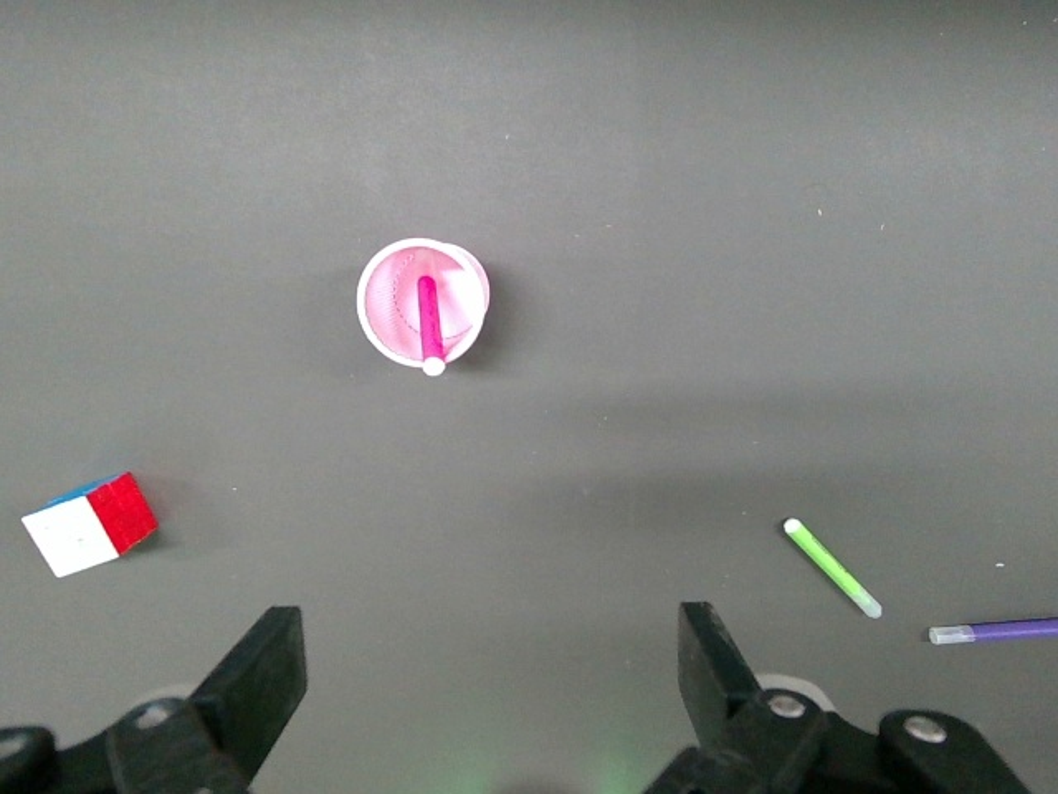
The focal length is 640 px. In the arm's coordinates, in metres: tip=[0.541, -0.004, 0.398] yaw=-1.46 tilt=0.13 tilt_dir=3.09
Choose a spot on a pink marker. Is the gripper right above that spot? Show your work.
Pink marker: pixel (427, 288)
Where the gripper would land: (531, 375)
Error right in the image ≈ -0.077 m
Error up in the image ≈ 0.078 m
Image right, in the arm's axes = (cos(yaw), sin(yaw)) = (cos(-1.46), sin(-1.46)) = (0.111, -0.994)
Image up, in the arm's axes = (-sin(yaw), cos(yaw)) = (0.994, 0.111)
Move = error right × image right + error up × image up = -0.077 × (0.111, -0.994) + 0.078 × (0.994, 0.111) = (0.069, 0.085) m
Target = tip + move = (0.541, -0.004) + (0.069, 0.085) = (0.610, 0.081) m
Length of the move = √(0.069² + 0.085²) = 0.109 m
Lined up (within 0.02 m)? 0.109 ≥ 0.02, so no
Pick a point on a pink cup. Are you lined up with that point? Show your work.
Pink cup: pixel (424, 323)
Where the gripper would land: (531, 375)
Error right in the image ≈ -0.074 m
Error up in the image ≈ 0.055 m
Image right, in the arm's axes = (cos(yaw), sin(yaw)) = (cos(-1.46), sin(-1.46)) = (0.111, -0.994)
Image up, in the arm's axes = (-sin(yaw), cos(yaw)) = (0.994, 0.111)
Move = error right × image right + error up × image up = -0.074 × (0.111, -0.994) + 0.055 × (0.994, 0.111) = (0.046, 0.080) m
Target = tip + move = (0.541, -0.004) + (0.046, 0.080) = (0.587, 0.076) m
Length of the move = √(0.046² + 0.080²) = 0.092 m
Lined up (within 0.02 m)? 0.092 ≥ 0.02, so no
